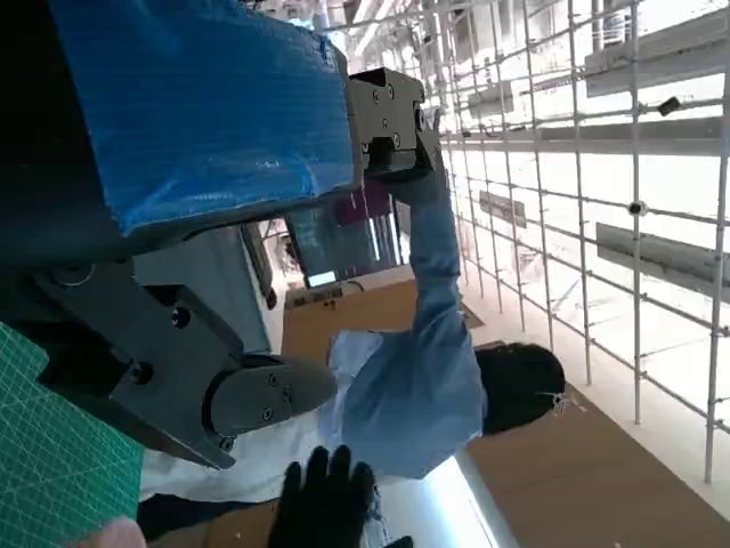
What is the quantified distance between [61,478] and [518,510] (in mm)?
2117

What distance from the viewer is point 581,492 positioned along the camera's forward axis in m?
2.04

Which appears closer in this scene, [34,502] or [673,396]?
[34,502]

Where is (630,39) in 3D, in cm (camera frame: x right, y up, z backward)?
(138.6, 123.3, -230.1)

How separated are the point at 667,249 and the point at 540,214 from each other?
1102 millimetres

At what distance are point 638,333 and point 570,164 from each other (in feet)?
3.87

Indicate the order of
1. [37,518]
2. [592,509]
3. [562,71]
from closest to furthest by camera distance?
[37,518]
[592,509]
[562,71]

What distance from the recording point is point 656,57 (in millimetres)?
2153

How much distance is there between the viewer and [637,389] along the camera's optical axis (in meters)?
2.66

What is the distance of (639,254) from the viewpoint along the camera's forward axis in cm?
258.1

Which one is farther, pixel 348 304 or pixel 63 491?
pixel 348 304

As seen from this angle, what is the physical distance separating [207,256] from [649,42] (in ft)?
7.79

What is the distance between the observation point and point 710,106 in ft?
6.51

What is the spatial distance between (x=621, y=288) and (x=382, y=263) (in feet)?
6.79

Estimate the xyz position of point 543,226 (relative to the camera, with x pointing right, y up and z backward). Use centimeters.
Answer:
(138.1, 38.5, -342.4)

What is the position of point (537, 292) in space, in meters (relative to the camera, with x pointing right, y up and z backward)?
(1.449, -0.133, -3.711)

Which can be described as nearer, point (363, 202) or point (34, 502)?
point (34, 502)

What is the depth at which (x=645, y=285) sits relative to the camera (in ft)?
8.64

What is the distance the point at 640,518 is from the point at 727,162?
1557 millimetres

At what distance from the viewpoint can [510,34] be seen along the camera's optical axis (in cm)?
335.4

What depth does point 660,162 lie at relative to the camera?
231.4 centimetres

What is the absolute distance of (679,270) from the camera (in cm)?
234.6

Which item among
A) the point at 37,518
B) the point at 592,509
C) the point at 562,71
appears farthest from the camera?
the point at 562,71
